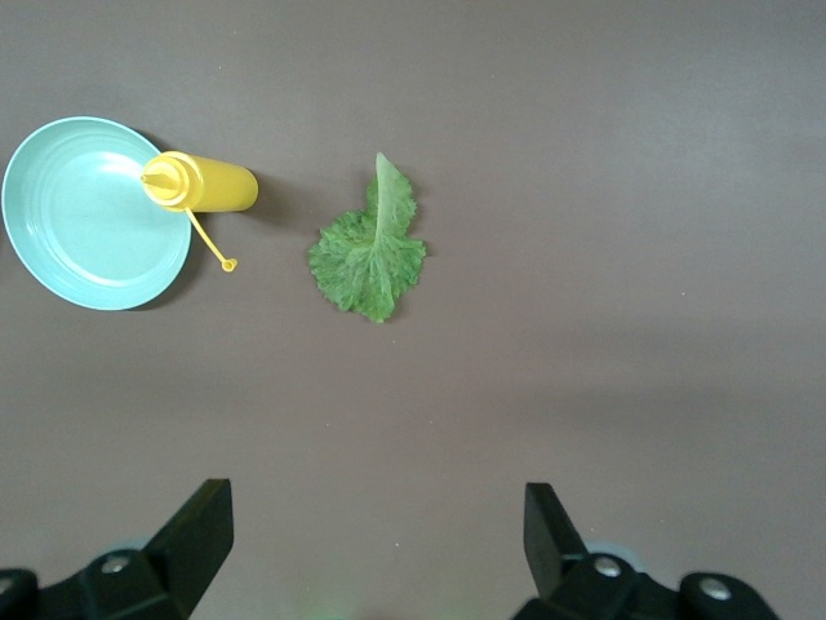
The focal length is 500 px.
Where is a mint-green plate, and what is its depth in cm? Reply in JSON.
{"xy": [90, 235], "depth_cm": 54.2}
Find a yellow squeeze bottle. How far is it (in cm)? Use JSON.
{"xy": [182, 181], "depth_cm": 38.6}
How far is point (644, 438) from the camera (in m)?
0.58
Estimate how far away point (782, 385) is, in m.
0.56
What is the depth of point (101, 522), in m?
0.63
